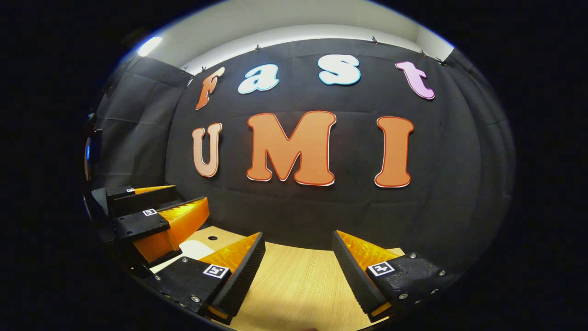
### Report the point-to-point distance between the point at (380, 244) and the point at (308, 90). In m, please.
The segment joining the point at (380, 244) and the point at (308, 90) has a length of 0.842 meters.

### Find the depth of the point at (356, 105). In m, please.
Judging by eye, the point at (356, 105) is 0.493 meters from the camera.

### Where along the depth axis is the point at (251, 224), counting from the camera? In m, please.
Seen from the camera, the point at (251, 224) lies at a depth of 0.671 meters.

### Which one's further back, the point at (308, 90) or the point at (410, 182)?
Comparing how far the point at (308, 90) and the point at (410, 182) are from the camera, the farther is the point at (308, 90).

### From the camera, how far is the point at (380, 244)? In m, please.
The camera is separated from the point at (380, 244) by 0.510 meters.

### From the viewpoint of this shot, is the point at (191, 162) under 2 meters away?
yes

